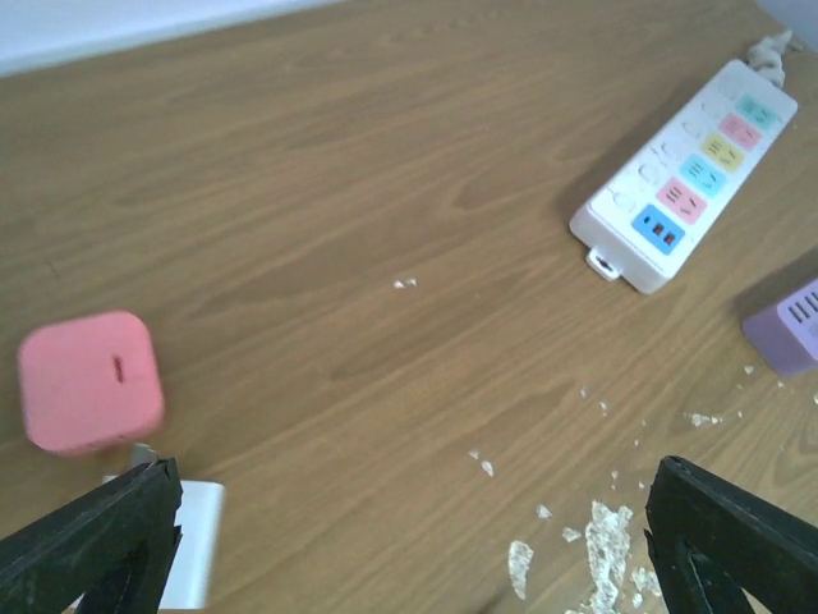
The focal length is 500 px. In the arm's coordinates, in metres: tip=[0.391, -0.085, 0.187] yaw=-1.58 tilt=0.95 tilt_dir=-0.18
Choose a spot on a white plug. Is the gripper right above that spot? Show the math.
White plug: at (192, 539)
Going straight down, the gripper lands at: (332, 545)
Error right in the image: about -0.063 m
Error up in the image: about 0.000 m
Image right, in the arm's axes = (cos(yaw), sin(yaw)) = (cos(-1.58), sin(-1.58)) = (-0.009, -1.000)
Image up, in the arm's axes = (-sin(yaw), cos(yaw)) = (1.000, -0.009)
Move = error right * image right + error up * image up = -0.063 * (-0.009, -1.000) + 0.000 * (1.000, -0.009) = (0.001, 0.063) m
Target = tip + move = (0.391, -0.085) + (0.001, 0.063) = (0.392, -0.022) m
Distance to move = sqrt(0.001^2 + 0.063^2) = 0.063 m
Lined up (within 0.02 m)? 0.063 >= 0.02, so no
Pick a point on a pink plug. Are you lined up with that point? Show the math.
Pink plug: at (91, 381)
Going straight down, the gripper lands at: (332, 545)
Error right in the image: about -0.123 m
Error up in the image: about 0.071 m
Image right, in the arm's axes = (cos(yaw), sin(yaw)) = (cos(-1.58), sin(-1.58)) = (-0.009, -1.000)
Image up, in the arm's axes = (-sin(yaw), cos(yaw)) = (1.000, -0.009)
Move = error right * image right + error up * image up = -0.123 * (-0.009, -1.000) + 0.071 * (1.000, -0.009) = (0.072, 0.122) m
Target = tip + move = (0.391, -0.085) + (0.072, 0.122) = (0.463, 0.037) m
Distance to move = sqrt(0.072^2 + 0.122^2) = 0.142 m
Lined up (within 0.02 m)? 0.142 >= 0.02, so no
